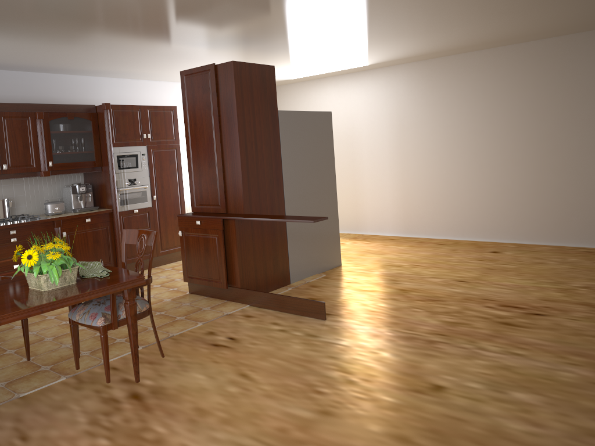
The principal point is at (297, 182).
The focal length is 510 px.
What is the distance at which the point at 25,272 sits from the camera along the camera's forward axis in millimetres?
2473

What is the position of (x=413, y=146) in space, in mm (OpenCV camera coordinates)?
(1631, -505, 7227)

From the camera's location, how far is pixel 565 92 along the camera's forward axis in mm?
5954

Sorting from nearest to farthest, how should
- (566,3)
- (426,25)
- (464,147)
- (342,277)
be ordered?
1. (566,3)
2. (426,25)
3. (342,277)
4. (464,147)

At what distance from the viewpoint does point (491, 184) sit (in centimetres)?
658

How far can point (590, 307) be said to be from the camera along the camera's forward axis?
3.93 m

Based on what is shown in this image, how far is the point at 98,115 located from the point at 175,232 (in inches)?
68.7

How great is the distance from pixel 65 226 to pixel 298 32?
3.24 m

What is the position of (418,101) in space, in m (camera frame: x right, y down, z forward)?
(1.67, -1.12, 7.12)

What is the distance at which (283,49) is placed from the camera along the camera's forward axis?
5582 mm

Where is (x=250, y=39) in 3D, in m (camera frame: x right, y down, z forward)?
(-0.45, -1.38, 4.98)

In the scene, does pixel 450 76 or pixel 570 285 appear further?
pixel 450 76

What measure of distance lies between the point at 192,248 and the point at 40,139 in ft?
6.90

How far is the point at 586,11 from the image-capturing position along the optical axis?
4798 mm

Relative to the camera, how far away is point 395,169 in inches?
293

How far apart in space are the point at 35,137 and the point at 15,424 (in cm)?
345

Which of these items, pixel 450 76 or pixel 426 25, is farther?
pixel 450 76

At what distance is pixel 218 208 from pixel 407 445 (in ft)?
9.86

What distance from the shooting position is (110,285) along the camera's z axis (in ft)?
8.24

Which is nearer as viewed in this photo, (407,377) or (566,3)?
(407,377)

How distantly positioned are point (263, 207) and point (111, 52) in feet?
7.13

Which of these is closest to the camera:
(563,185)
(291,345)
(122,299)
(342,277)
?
(122,299)

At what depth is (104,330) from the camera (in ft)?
8.81
